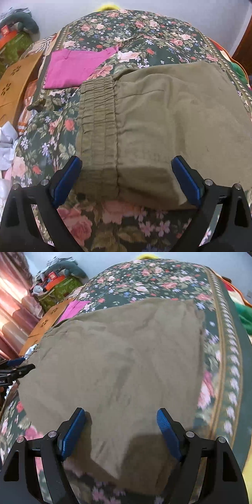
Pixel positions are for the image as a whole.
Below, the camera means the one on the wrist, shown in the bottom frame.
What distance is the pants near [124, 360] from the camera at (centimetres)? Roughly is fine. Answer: 16 centimetres
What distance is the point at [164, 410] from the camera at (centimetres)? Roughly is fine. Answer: 11 centimetres
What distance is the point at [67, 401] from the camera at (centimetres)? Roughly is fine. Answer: 12 centimetres
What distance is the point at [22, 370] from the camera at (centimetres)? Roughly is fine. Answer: 16 centimetres
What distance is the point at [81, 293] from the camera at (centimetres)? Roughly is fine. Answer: 52 centimetres
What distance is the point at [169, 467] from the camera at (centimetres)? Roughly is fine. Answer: 9 centimetres
